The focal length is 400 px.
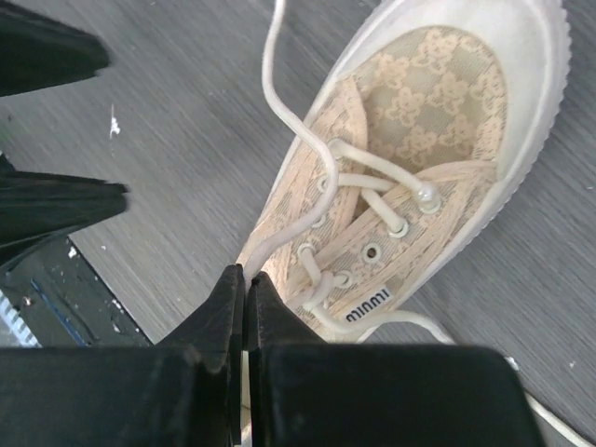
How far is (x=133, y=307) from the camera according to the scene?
29.6cm

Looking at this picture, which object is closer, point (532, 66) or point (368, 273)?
point (532, 66)

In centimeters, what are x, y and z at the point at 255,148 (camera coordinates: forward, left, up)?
(24.0, 2.6, 4.5)

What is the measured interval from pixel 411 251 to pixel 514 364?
3.91 inches

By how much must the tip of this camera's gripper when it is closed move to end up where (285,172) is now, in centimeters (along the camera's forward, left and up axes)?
(3.7, -1.3, 4.3)

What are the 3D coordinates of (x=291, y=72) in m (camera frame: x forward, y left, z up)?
(0.224, 0.004, 0.084)

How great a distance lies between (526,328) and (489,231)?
2.10 inches

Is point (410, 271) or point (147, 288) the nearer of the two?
point (410, 271)

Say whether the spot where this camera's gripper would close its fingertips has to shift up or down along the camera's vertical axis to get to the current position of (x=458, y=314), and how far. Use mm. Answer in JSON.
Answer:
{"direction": "down", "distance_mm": 29}

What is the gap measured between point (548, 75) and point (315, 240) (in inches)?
4.07

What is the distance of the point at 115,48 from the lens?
0.26 m

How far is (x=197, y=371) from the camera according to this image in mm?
38

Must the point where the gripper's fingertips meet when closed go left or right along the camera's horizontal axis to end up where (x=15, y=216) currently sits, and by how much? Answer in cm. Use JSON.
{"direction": "left", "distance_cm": 6.1}

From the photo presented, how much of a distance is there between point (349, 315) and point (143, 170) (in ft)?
0.57

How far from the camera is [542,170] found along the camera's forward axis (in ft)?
0.65

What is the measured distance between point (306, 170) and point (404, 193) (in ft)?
0.14

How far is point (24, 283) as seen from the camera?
32.5cm

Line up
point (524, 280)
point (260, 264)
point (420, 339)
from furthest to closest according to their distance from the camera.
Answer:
point (420, 339) > point (524, 280) > point (260, 264)

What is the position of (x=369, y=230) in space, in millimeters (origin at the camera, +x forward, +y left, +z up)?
(176, -30, -3)

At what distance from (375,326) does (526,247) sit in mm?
84

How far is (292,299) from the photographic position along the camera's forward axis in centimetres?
17.3

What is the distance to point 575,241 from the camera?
20.1cm

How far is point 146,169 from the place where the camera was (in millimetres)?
267

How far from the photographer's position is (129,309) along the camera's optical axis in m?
0.30

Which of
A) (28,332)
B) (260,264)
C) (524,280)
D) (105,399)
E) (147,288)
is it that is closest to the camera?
(105,399)

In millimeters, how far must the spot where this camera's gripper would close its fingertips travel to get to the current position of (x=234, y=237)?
111

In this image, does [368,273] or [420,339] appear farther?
[420,339]
